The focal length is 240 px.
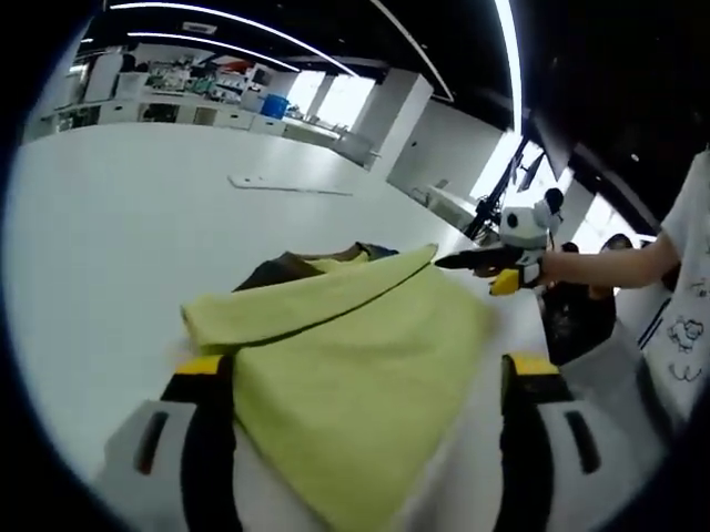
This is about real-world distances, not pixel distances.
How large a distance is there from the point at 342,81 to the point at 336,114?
3.886 ft

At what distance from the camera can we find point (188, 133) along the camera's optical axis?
460 mm

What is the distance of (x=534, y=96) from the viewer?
2219 mm

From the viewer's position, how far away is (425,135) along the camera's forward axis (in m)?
4.790

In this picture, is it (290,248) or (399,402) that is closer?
(399,402)

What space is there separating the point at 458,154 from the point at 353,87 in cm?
348.0

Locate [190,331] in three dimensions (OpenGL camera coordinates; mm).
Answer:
(-113, -47, -115)

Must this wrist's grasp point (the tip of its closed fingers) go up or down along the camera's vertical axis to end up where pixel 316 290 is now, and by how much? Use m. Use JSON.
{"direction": "up", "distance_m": 0.024}

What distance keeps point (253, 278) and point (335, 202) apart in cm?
30.5

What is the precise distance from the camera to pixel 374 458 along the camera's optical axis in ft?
0.336

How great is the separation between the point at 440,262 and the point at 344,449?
319mm

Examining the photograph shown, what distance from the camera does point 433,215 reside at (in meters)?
0.840

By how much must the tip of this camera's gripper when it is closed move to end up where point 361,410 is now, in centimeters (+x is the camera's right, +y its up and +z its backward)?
(0.0, -4.8, -0.5)

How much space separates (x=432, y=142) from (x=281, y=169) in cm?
523.6

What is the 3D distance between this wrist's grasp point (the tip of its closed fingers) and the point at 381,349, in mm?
68

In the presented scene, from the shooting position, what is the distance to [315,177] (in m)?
0.540

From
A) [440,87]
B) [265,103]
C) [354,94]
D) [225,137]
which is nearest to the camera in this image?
[225,137]

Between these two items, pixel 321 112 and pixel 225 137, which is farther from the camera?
pixel 321 112

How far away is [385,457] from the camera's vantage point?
0.105 metres

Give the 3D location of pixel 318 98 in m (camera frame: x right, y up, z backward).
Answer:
(-1.345, 4.743, -5.551)

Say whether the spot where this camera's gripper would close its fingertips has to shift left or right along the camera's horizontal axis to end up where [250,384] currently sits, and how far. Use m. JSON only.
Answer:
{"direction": "left", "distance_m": 0.064}

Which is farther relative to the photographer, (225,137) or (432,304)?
(225,137)

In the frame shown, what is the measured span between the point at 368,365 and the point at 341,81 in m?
7.349

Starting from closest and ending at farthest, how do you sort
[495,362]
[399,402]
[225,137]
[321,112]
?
[399,402], [495,362], [225,137], [321,112]

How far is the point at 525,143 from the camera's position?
79.7cm

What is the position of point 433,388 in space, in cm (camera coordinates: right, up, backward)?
(5.8, -10.9, -17.1)

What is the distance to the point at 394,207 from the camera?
25.08 inches
